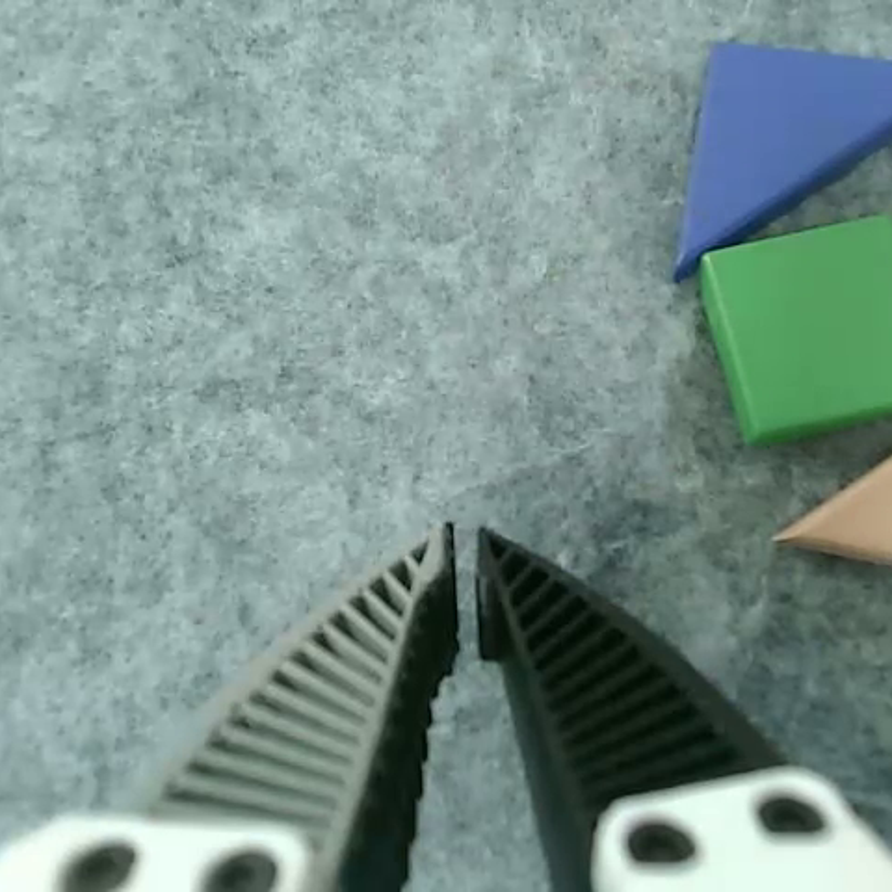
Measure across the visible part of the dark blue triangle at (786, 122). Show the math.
Physical size ≈ 3.3 cm
Edges: (734, 42), (827, 184)
Size in the image = √((827 − 734)² + (184 − 42)²) = 170 px
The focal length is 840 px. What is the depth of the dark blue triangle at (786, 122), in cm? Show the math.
Distance = focal length × physical size ÷ size in the image = 840 × 3.3 ÷ 170 = 16.3 cm
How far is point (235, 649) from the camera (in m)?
0.148
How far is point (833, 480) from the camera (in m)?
0.150
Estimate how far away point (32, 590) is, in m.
0.152
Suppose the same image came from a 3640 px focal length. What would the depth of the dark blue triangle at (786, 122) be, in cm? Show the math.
Distance = focal length × physical size ÷ size in the image = 3640 × 3.3 ÷ 170 = 70.7 cm
